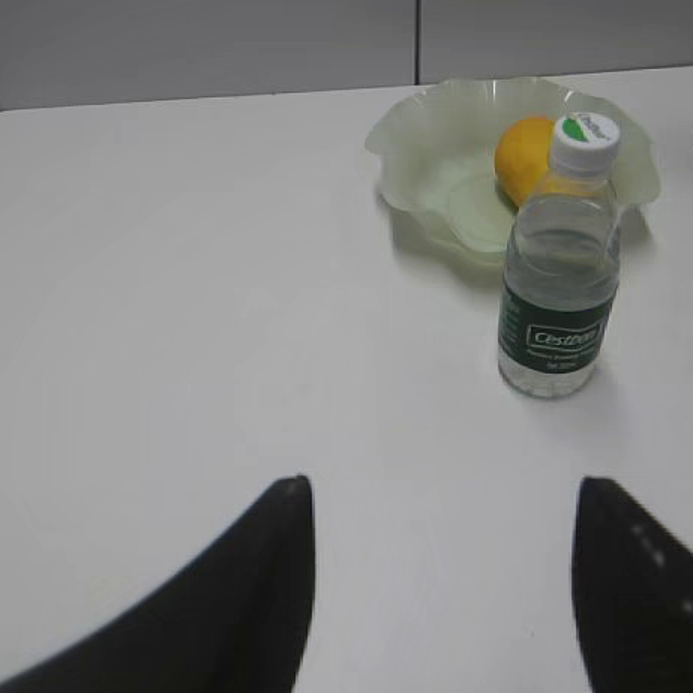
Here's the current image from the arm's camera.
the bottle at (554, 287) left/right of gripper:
Right.
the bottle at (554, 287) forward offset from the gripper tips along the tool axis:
26.4 centimeters.
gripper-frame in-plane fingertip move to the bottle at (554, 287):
Right 6.2 centimeters / down 4.2 centimeters.
